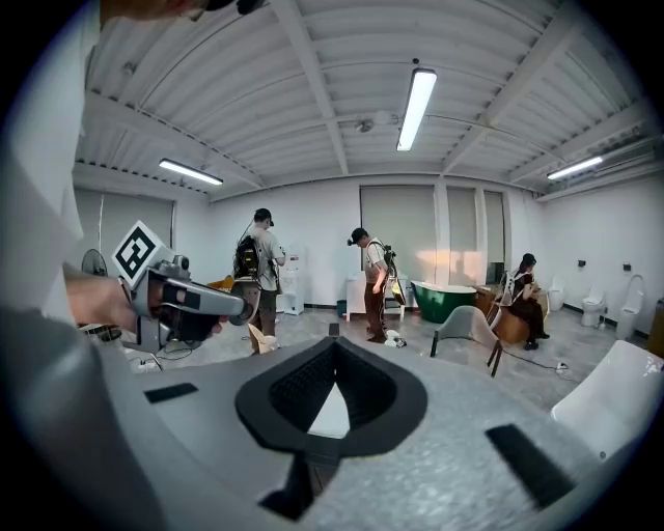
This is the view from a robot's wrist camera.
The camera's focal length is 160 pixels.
what depth is the surface at (x=304, y=187) at
Use m. approximately 3.32 m
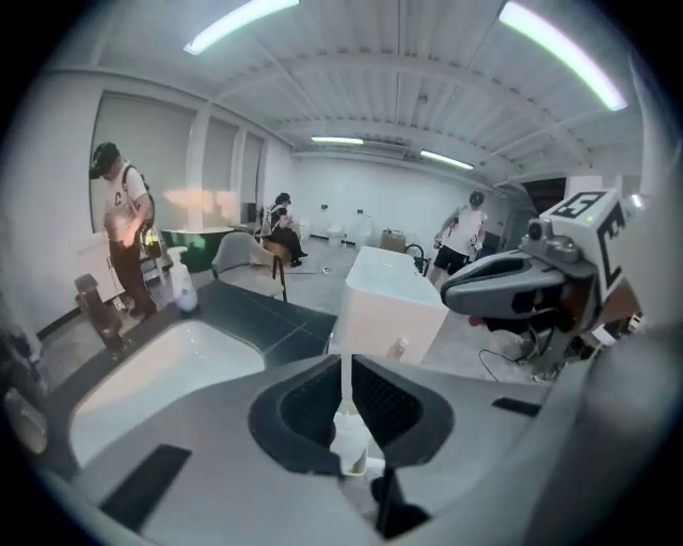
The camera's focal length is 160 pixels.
what depth is the surface at (x=399, y=135) at
Use m. approximately 2.44 m
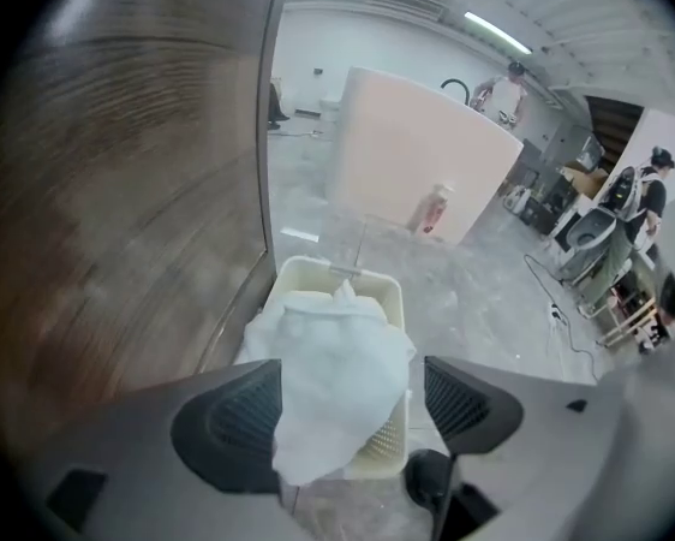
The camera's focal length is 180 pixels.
what depth is the surface at (x=348, y=279) at
Use m. approximately 0.41 m
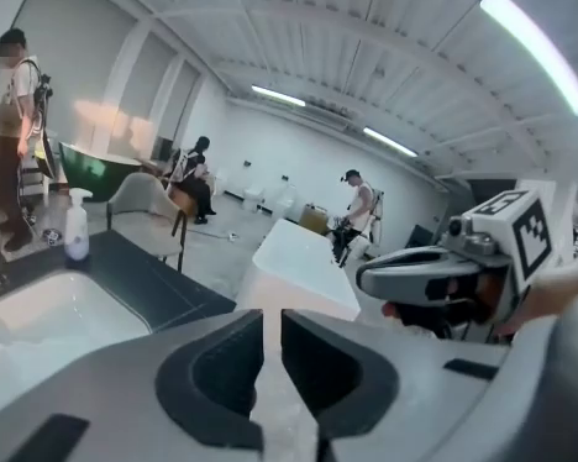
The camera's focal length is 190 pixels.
what depth is the surface at (x=357, y=56) at
Use m. approximately 1.78 m
